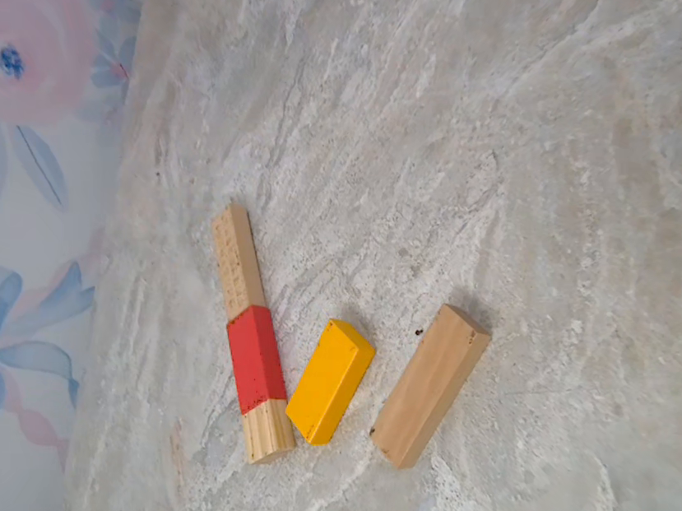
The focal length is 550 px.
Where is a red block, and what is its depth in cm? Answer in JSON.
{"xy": [252, 341], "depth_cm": 35.3}
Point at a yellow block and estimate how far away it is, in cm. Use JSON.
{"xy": [335, 371], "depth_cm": 30.5}
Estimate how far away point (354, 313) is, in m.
0.321
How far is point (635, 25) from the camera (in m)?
0.235
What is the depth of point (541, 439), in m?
0.242
